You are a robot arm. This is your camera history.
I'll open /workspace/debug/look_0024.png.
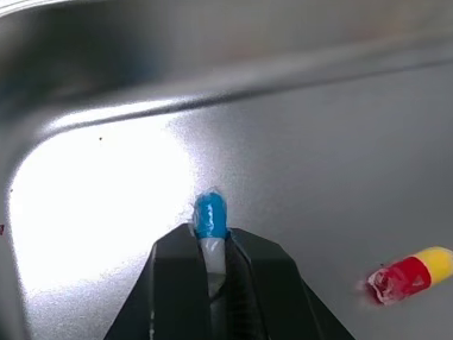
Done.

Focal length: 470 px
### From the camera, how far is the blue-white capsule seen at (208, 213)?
10.3 centimetres

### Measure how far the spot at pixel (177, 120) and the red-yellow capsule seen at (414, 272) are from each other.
6.9 centimetres

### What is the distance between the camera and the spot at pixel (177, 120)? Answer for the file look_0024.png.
12.4 centimetres

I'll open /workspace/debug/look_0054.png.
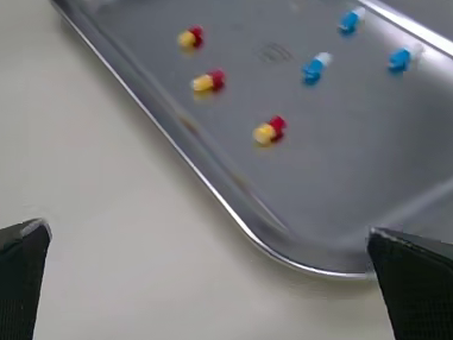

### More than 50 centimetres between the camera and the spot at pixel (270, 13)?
no

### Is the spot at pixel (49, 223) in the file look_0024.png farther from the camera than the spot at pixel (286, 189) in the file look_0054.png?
no

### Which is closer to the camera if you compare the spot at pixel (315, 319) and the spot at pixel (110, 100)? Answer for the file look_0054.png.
the spot at pixel (315, 319)

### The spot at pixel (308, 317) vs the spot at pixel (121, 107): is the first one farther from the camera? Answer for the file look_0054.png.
no

